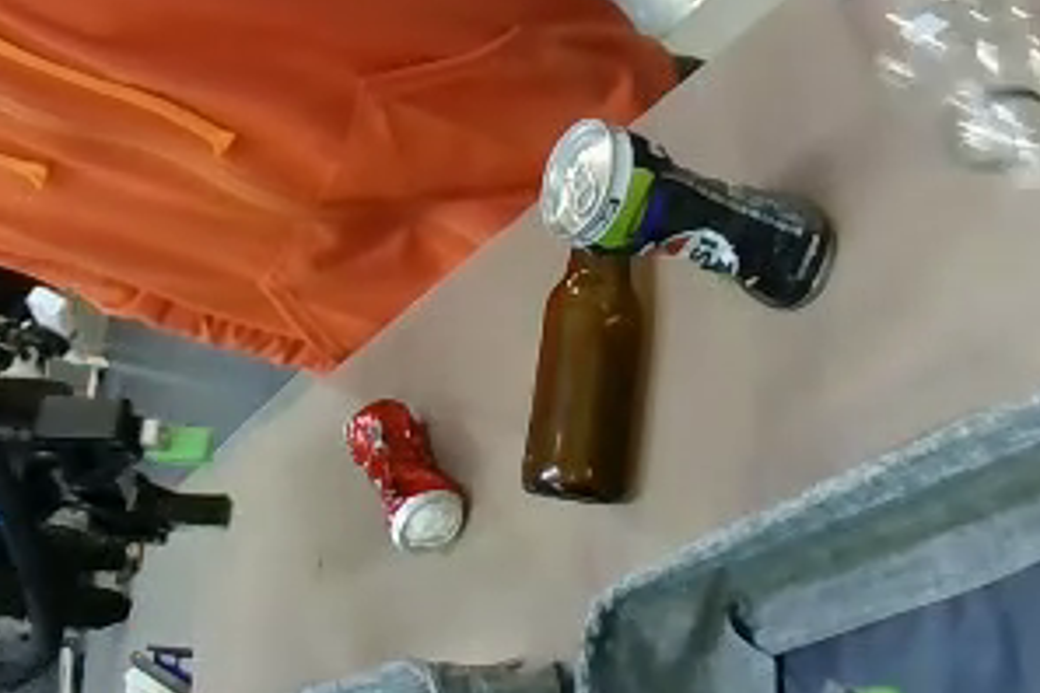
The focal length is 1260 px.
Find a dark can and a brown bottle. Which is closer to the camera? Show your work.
Dark can: at (618, 194), depth: about 51.7 cm
Brown bottle: at (579, 456), depth: about 66.3 cm
Depths: 51.7 < 66.3
Answer: dark can
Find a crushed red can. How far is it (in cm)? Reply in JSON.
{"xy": [390, 449], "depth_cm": 85.9}
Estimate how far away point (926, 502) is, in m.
0.432
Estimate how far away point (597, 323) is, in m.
0.674
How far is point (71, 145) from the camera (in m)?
0.875
